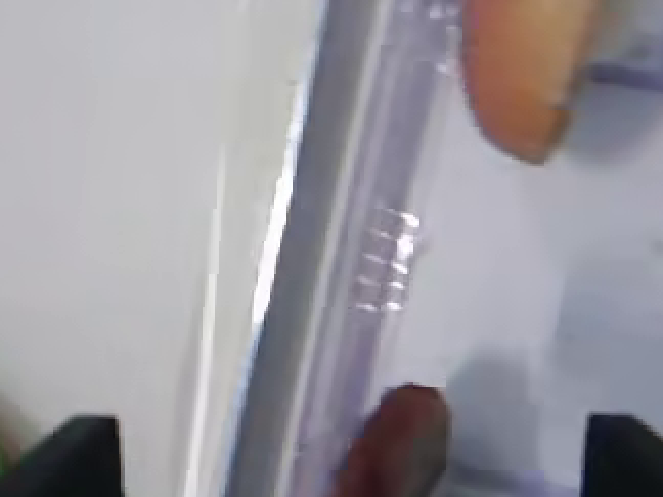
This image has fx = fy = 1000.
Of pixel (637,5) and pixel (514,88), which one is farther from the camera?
pixel (637,5)
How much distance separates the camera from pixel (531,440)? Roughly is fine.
about 0.28 m
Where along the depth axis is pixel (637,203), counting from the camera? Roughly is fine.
about 0.27 m
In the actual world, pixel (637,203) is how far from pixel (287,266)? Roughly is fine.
about 0.10 m
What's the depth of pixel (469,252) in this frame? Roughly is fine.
about 0.29 m
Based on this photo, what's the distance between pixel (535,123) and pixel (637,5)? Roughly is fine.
about 0.07 m
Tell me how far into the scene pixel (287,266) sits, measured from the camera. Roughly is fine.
about 0.30 m
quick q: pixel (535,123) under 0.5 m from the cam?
yes
